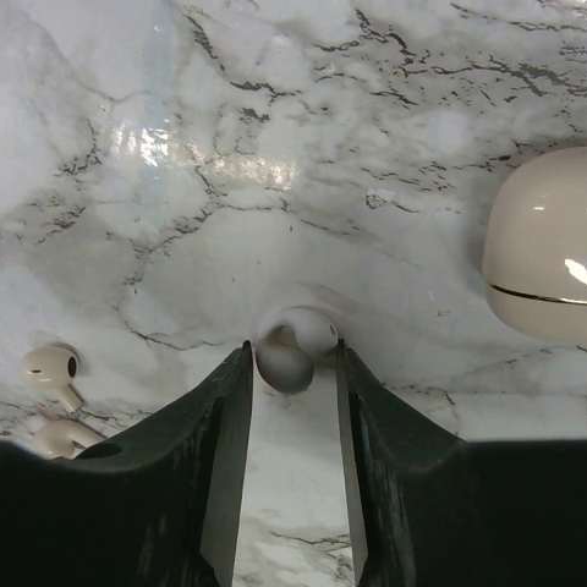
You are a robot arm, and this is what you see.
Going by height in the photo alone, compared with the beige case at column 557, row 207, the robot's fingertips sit lower.
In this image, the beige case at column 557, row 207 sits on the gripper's right.
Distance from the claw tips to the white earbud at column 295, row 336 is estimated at 7 mm.
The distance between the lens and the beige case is 98 mm.
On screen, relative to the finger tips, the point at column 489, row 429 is lower.
